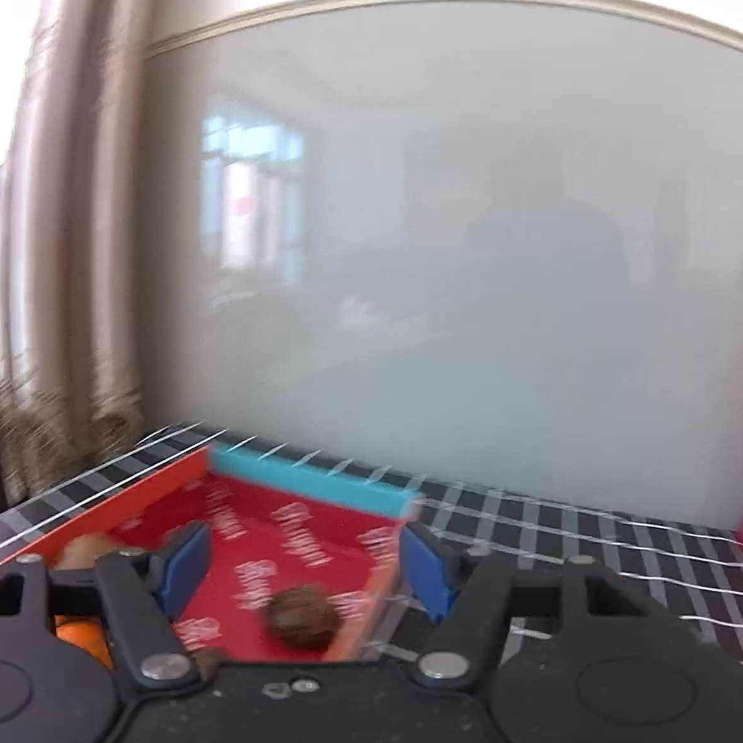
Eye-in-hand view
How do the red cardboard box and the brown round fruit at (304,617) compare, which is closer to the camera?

The brown round fruit is closer to the camera.

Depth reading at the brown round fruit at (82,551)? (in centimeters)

I'd say 22.0 centimeters.

